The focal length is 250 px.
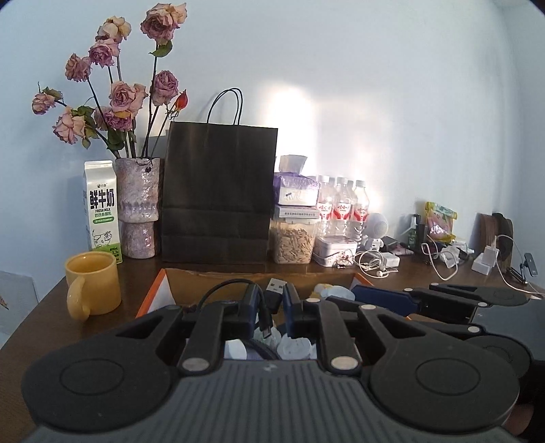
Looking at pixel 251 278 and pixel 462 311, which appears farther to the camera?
pixel 251 278

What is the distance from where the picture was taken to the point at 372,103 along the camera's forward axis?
695mm

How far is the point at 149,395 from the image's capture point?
0.044 meters

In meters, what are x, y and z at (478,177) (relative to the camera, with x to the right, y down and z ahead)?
(0.977, -0.234, 0.886)

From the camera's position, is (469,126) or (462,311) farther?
(469,126)

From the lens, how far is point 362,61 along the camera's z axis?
65.3cm

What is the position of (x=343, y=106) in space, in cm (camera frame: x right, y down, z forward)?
(21.9, -36.2, 67.8)

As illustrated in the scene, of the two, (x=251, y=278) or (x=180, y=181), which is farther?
(x=180, y=181)

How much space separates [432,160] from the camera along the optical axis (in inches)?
31.43

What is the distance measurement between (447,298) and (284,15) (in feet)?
2.649

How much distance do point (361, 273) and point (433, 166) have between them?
558 millimetres

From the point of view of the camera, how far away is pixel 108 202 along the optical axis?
18.22 inches

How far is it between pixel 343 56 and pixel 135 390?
33.88 inches

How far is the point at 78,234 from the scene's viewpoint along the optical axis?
596mm

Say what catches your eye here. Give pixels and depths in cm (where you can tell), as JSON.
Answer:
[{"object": "milk carton", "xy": [101, 210], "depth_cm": 45.4}, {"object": "yellow mug", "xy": [94, 285], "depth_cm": 30.5}, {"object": "open cardboard box", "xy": [170, 283], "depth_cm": 37.3}, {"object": "black paper bag", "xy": [218, 194], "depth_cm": 56.4}, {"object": "black USB cable", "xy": [273, 293]}]

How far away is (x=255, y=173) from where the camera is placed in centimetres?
56.5

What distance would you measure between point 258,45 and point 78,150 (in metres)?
0.585

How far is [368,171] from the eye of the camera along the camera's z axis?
0.748 metres
